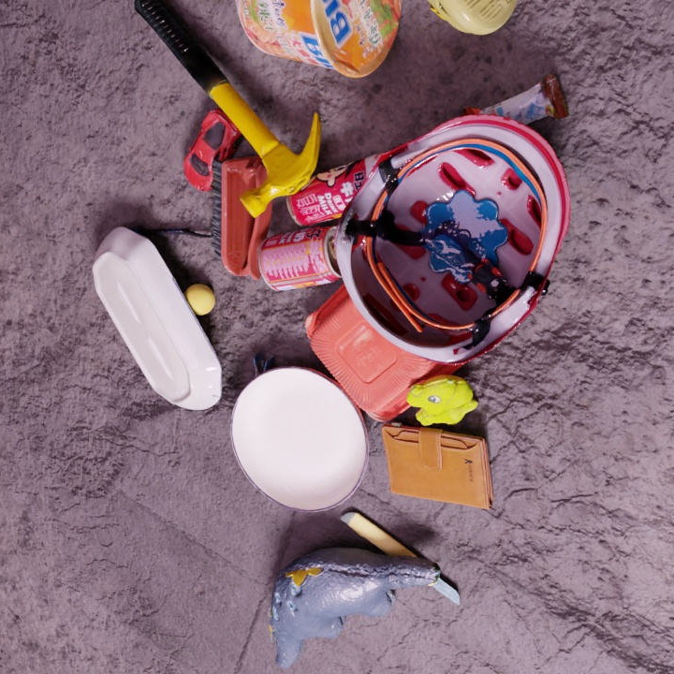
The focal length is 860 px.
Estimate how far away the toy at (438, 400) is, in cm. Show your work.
Edge pixels: (406, 400), (477, 400)
Actual size parallel to the image plane ≈ 8.1 cm
Apparent size = 477 − 406 = 71 px
Distance = focal length × actual size ÷ apparent size = 860 × 8.1 ÷ 71 = 98.1 cm
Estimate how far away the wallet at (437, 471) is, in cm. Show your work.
Edge pixels: (385, 455), (491, 473)
Actual size parallel to the image plane ≈ 12.8 cm
Apparent size = √((491 − 385)² + (473 − 455)²) = 108 px
Distance = focal length × actual size ÷ apparent size = 860 × 12.8 ÷ 108 = 101.9 cm
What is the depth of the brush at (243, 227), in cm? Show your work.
Edge pixels: (243, 157), (240, 276)
Actual size parallel to the image plane ≈ 14.2 cm
Apparent size = √((243 − 240)² + (276 − 157)²) = 119 px
Distance = focal length × actual size ÷ apparent size = 860 × 14.2 ÷ 119 = 102.6 cm
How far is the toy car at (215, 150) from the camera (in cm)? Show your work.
Edge pixels: (227, 117), (193, 186)
Actual size parallel to the image plane ≈ 9.3 cm
Apparent size = √((227 − 193)² + (186 − 117)²) = 77 px
Distance = focal length × actual size ÷ apparent size = 860 × 9.3 ÷ 77 = 103.9 cm
